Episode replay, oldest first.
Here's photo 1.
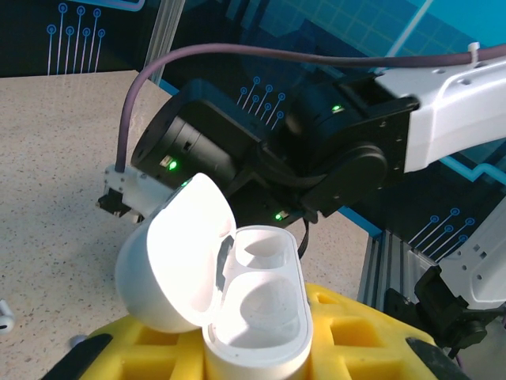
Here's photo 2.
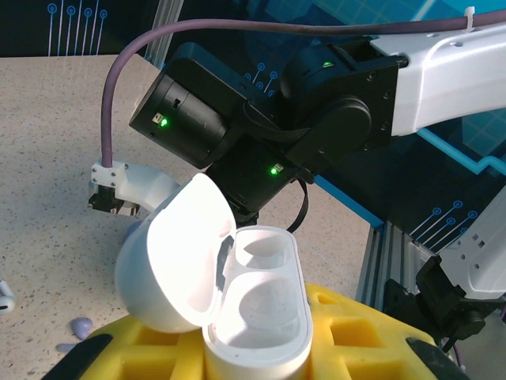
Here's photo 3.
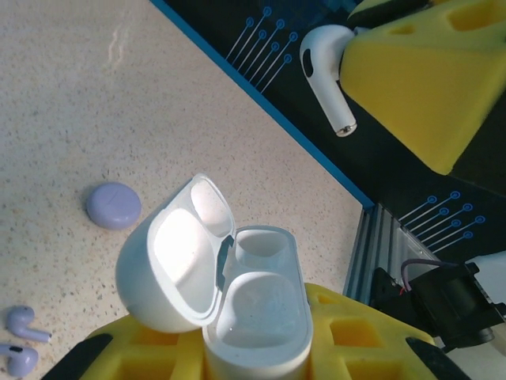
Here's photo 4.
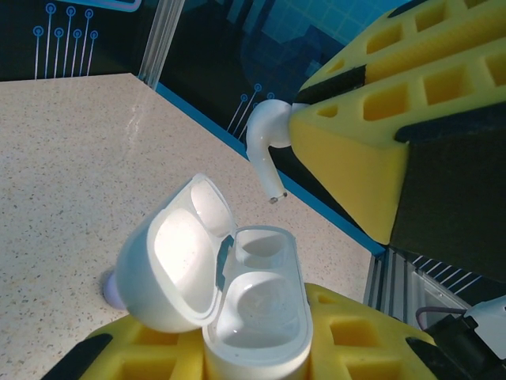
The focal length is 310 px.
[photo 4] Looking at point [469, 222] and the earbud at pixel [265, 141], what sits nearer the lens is point [469, 222].
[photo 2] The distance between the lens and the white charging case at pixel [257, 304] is 0.07 m.
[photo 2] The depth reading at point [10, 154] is 0.38 m.
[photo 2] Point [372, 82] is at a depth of 0.18 m.
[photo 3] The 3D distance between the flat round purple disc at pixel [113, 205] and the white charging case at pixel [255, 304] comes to 0.26 m.
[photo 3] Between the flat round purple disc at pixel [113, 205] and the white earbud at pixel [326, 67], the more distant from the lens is the flat round purple disc.
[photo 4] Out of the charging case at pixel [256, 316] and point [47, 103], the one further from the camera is point [47, 103].
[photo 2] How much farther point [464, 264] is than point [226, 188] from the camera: 0.12 m.
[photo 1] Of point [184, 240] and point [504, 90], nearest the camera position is point [184, 240].
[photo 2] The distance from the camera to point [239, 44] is 0.73 m.
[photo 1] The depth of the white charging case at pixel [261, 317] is 0.07 m.
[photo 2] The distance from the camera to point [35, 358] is 0.25 m.
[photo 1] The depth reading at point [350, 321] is 0.07 m.
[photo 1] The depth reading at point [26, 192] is 0.38 m.
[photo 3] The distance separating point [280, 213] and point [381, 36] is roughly 0.40 m.
